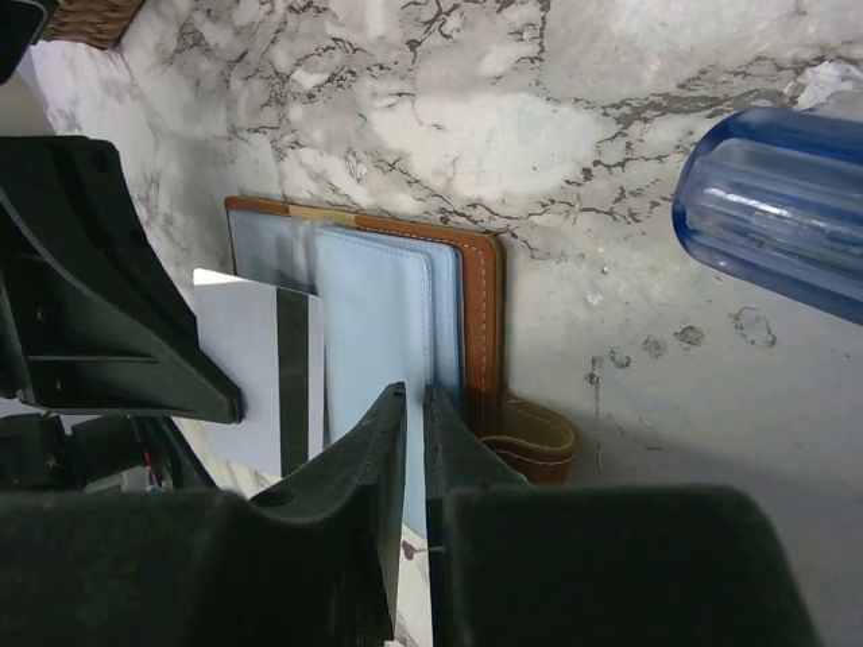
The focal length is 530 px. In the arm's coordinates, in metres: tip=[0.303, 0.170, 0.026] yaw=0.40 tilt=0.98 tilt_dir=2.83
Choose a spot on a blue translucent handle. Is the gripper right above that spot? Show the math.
Blue translucent handle: at (769, 196)
Going straight down, the gripper lands at: (425, 392)
Gap right in the image: about 0.084 m
Gap up in the image: about 0.057 m
Image right, in the arm's axes = (cos(yaw), sin(yaw)) = (cos(0.40), sin(0.40)) = (0.921, 0.389)
Image up, in the arm's axes = (-sin(yaw), cos(yaw)) = (-0.389, 0.921)
Move = gap right * image right + gap up * image up = 0.084 * (0.921, 0.389) + 0.057 * (-0.389, 0.921) = (0.055, 0.085) m
New position = tip + move = (0.303, 0.170) + (0.055, 0.085) = (0.358, 0.255) m
Length of the move = sqrt(0.055^2 + 0.085^2) = 0.101 m
Lined up (within 0.02 m)? 0.101 >= 0.02, so no
